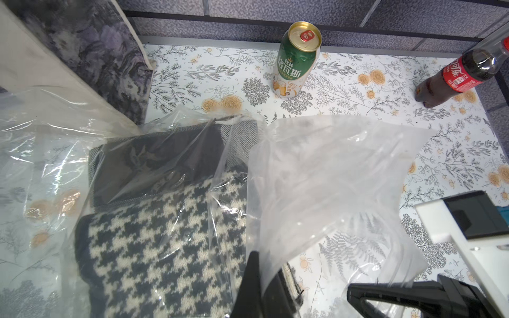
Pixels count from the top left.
**From where this photo was taken, how far away is the folded black-and-cream houndstooth scarf in inches? Reply in plain English.**
Somewhere near 7.7 inches.

**Which of the cola bottle or the green can is the shorter distance from the camera? Reply in plain English.**
The green can, it seems.

**What would you say the width of the green can is in inches? Reply in plain English.**
Probably around 2.4 inches.

**How far apart are the green can located at x=299, y=65 and the cola bottle located at x=463, y=77 in real space, point to point in inches? Reply in plain English.**
I'd say 13.2 inches.

